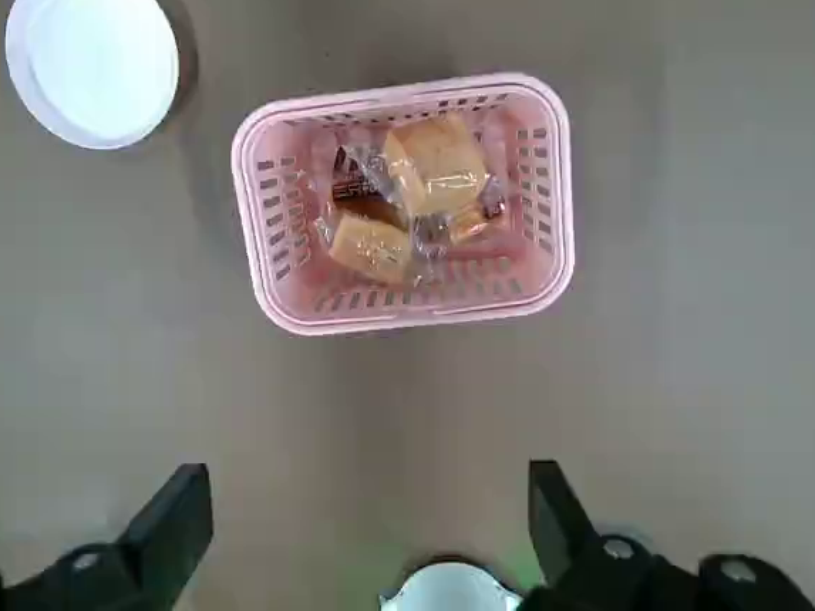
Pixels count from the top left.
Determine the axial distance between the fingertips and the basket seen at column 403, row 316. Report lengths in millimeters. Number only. 322
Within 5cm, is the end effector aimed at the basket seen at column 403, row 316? yes
